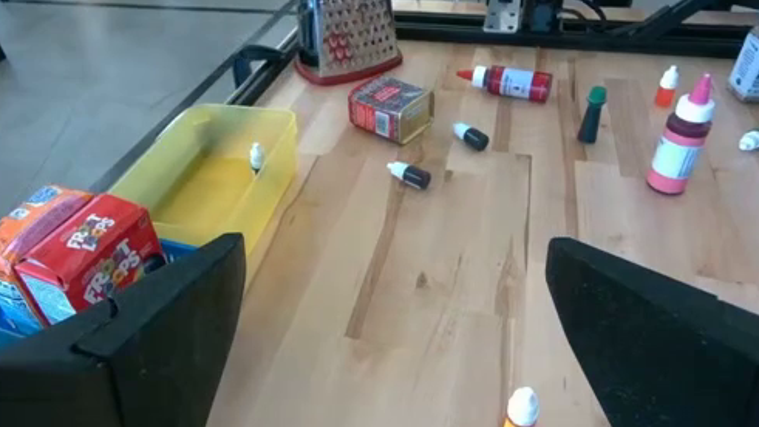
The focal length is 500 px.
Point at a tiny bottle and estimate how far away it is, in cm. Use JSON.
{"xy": [690, 122], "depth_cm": 38.8}
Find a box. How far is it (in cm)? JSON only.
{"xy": [98, 251], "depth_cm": 30.4}
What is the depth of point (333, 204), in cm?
44.8
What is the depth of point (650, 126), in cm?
48.5
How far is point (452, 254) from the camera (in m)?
0.40
